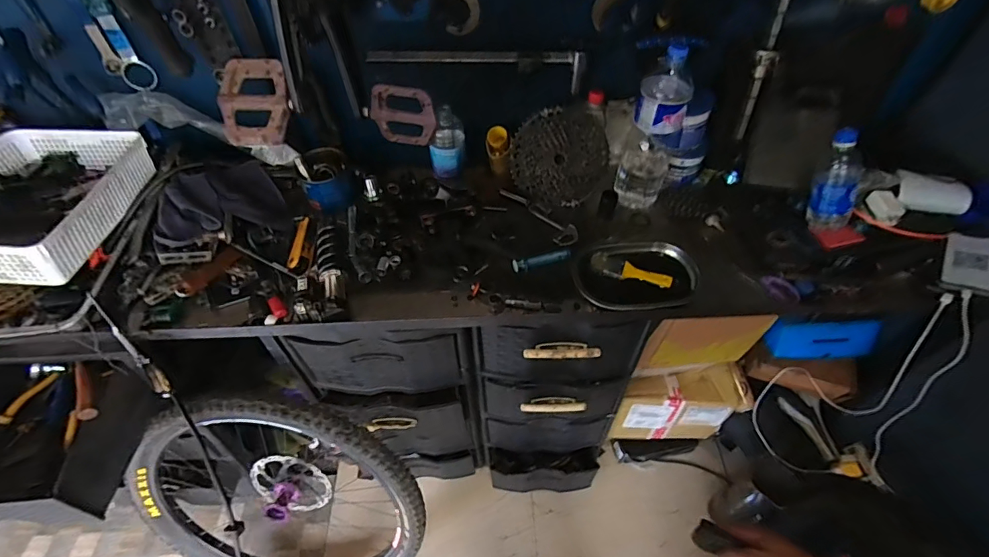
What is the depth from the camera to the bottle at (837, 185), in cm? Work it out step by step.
Edge pixels: (850, 127), (823, 230)
Physical size parallel to the image plane ~ 18.2 cm
Size in the image = sqrt((850 - 823)**2 + (230 - 127)**2) = 106 px
Focal length ~ 460 px
Depth = focal length * physical size / size in the image = 460 * 18.2 / 106 = 79.0 cm
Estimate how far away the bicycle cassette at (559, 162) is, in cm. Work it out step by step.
Edge pixels: (559, 106), (559, 207)
Physical size parallel to the image plane ~ 20.3 cm
Size in the image = 207 - 106 = 101 px
Depth = focal length * physical size / size in the image = 460 * 20.3 / 101 = 92.5 cm
